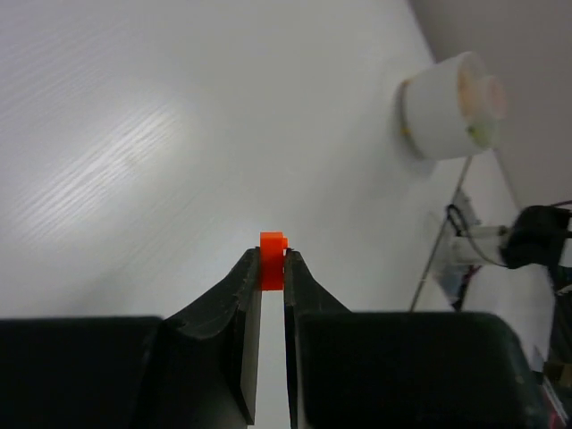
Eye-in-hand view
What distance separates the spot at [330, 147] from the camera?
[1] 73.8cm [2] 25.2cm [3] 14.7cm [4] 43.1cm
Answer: 4
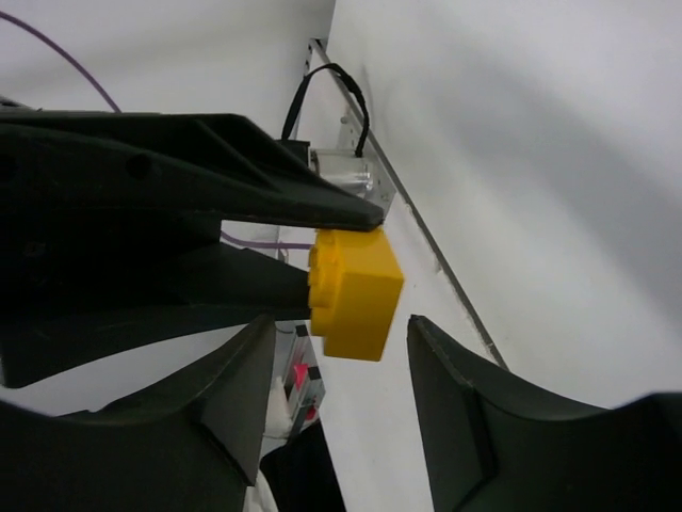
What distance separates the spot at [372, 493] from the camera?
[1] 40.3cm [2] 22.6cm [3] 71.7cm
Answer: 3
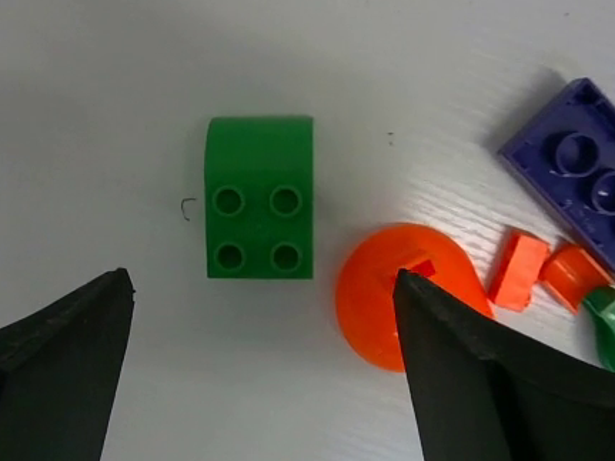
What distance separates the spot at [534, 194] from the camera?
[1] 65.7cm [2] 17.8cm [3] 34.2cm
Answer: 2
